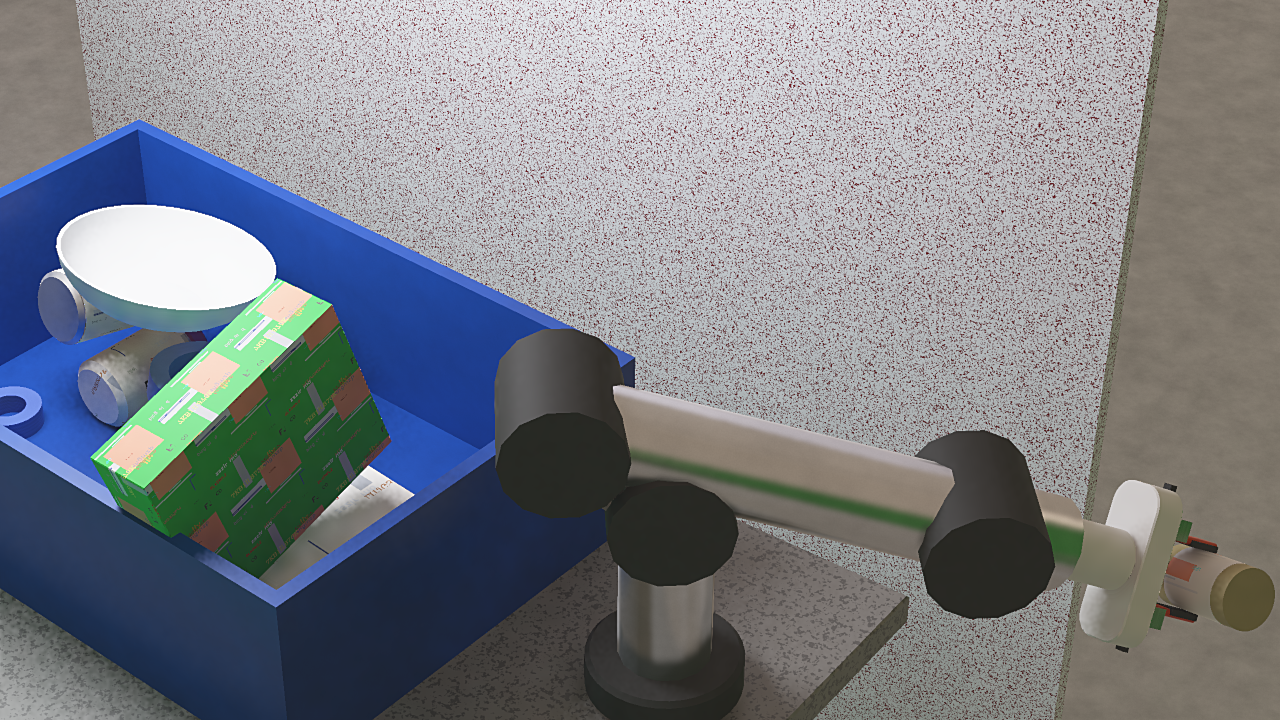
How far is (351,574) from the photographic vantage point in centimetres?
178.7

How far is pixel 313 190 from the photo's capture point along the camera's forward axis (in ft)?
8.95

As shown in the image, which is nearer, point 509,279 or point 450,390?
point 450,390

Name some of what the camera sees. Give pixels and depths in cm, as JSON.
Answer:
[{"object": "box", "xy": [250, 433], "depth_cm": 181.9}, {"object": "bottle", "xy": [1218, 588], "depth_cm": 183.2}]

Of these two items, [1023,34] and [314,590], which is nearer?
[314,590]

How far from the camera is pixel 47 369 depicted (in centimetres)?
224.9

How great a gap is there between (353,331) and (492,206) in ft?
1.32

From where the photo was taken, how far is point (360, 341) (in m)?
2.20

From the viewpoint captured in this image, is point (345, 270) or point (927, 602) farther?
point (927, 602)

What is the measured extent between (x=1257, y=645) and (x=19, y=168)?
2.29 metres

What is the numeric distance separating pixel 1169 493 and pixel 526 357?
1.629 ft

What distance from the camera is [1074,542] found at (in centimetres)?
179.0

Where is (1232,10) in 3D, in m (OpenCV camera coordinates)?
(1.177, -0.694, 4.870)

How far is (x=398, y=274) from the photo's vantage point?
211.8 cm

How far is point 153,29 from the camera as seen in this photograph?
2.76m

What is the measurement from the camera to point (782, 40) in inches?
87.66

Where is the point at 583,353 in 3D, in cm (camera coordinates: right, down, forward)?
(-4.1, -0.5, 176.2)

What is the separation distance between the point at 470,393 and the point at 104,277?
33.4 cm
